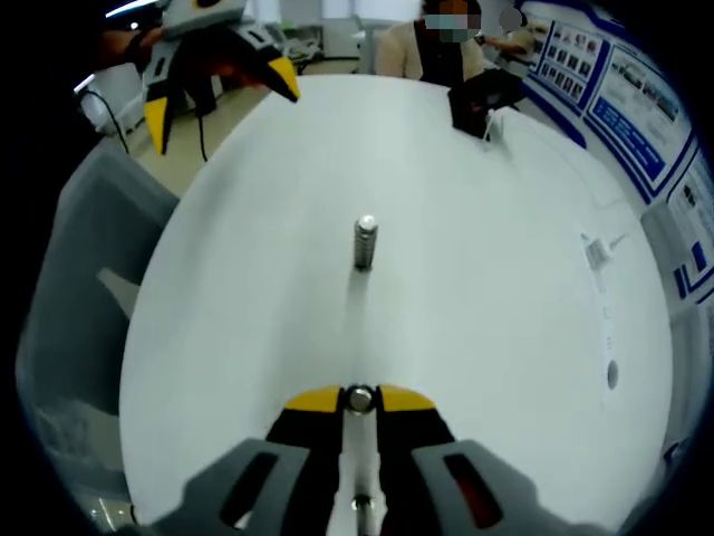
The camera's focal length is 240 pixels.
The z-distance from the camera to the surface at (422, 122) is 32.0 cm.
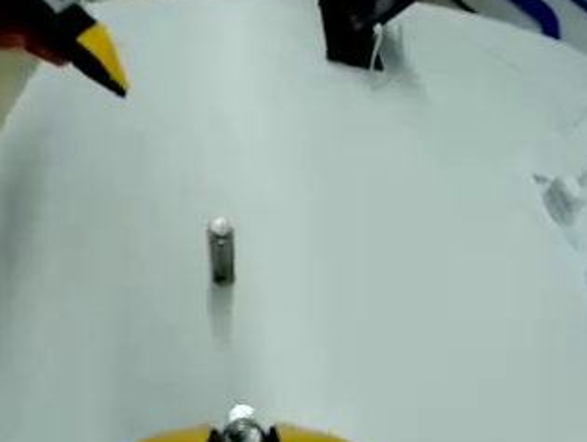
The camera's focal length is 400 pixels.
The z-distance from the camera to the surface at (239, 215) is 29.5 cm.
